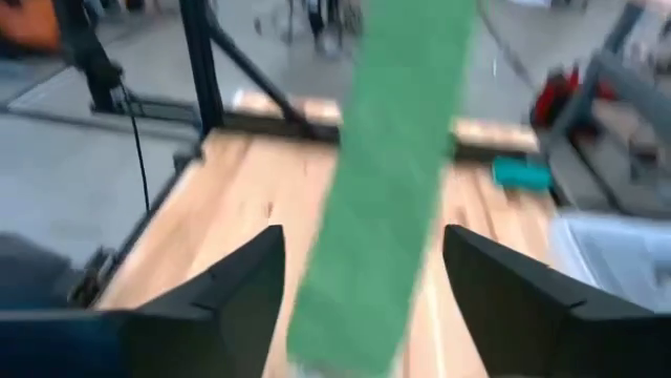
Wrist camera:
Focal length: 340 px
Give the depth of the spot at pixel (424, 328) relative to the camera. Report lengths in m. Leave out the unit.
0.456
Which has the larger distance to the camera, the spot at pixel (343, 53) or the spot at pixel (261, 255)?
spot at pixel (343, 53)
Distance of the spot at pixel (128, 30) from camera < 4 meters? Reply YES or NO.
YES
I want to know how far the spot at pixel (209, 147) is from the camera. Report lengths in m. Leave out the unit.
0.711
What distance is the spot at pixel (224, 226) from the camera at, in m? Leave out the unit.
0.557
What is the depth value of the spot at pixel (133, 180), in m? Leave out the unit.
1.715
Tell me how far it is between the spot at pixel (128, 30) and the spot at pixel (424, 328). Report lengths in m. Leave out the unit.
3.729
